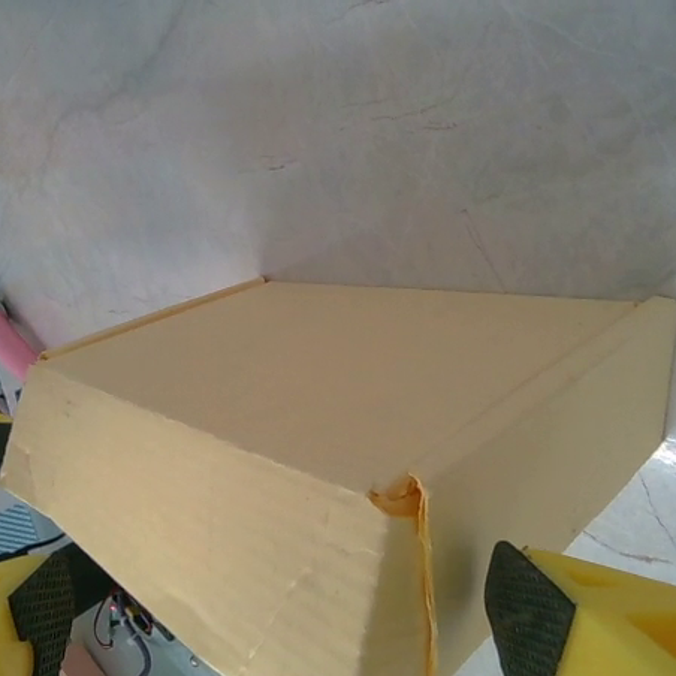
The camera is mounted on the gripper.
the paper box at (298, 464) approach depth from the fingertips = 1.6 cm
alignment offset from the gripper's centerline to the paper box at (298, 464) = Right by 0.3 cm, then up by 1.1 cm
